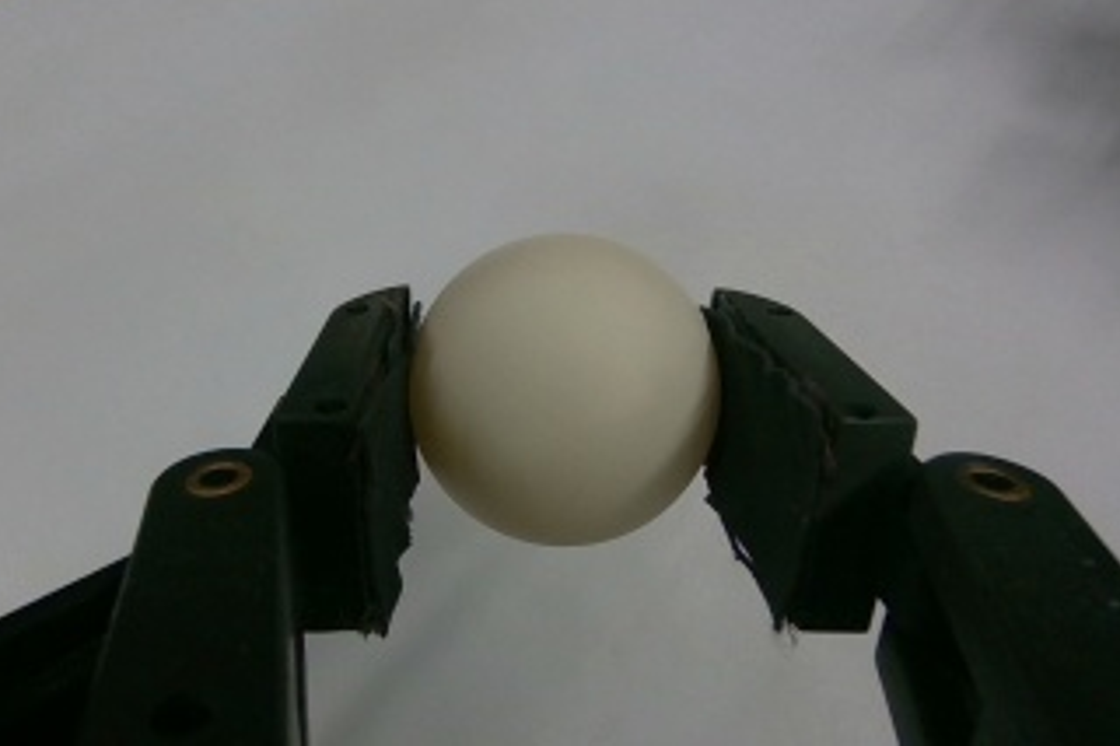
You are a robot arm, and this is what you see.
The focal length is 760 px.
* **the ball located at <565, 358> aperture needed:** 3 centimetres
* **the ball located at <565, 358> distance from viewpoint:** 8 centimetres
